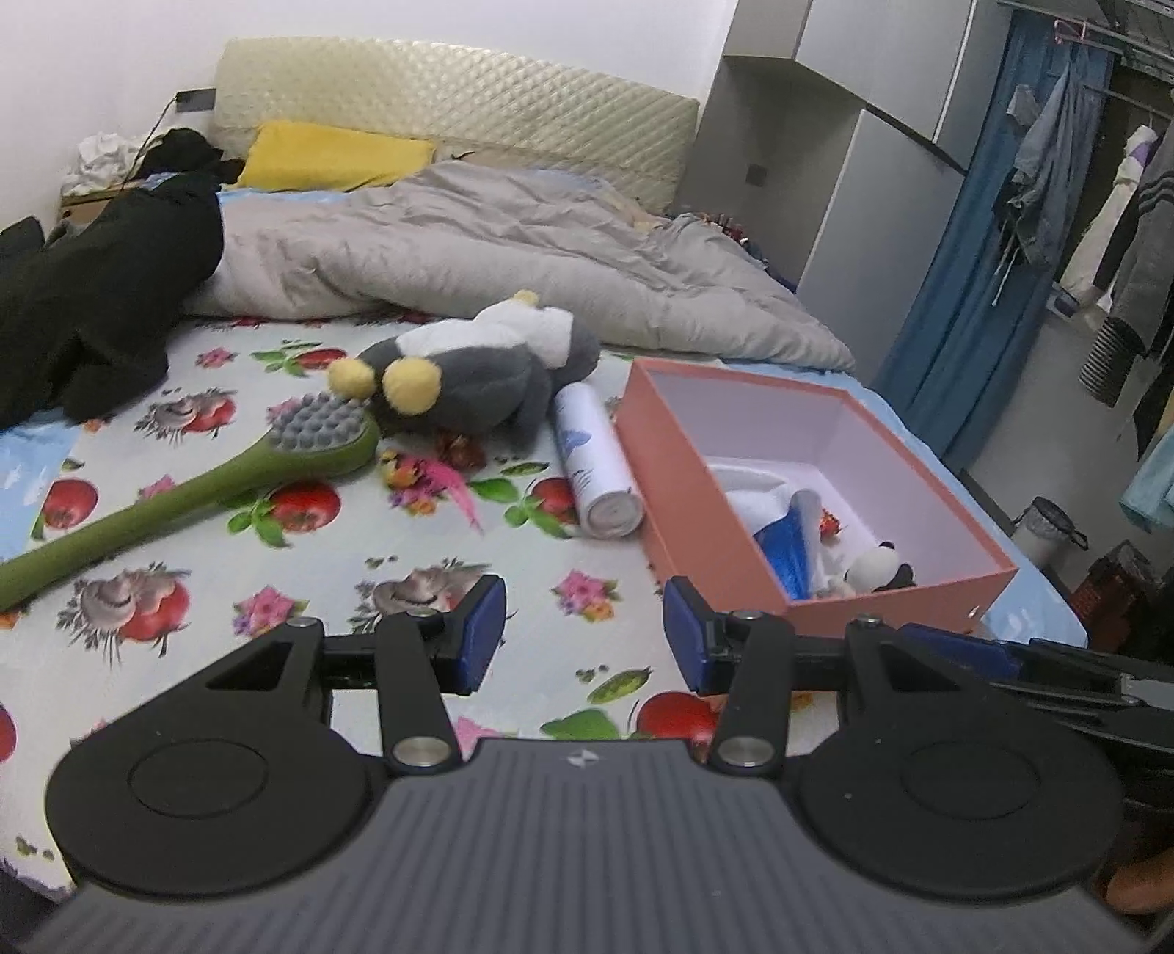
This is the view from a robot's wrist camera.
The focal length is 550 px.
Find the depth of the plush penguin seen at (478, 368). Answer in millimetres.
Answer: 488 millimetres.
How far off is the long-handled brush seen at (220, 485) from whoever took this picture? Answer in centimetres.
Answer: 40.0 centimetres.
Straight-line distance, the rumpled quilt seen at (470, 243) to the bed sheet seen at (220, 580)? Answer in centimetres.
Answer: 63.0 centimetres.
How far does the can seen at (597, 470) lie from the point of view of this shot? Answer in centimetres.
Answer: 50.3 centimetres.
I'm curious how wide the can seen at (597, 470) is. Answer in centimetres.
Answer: 6.2 centimetres.
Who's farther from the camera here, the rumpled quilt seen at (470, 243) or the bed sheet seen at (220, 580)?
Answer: The rumpled quilt.
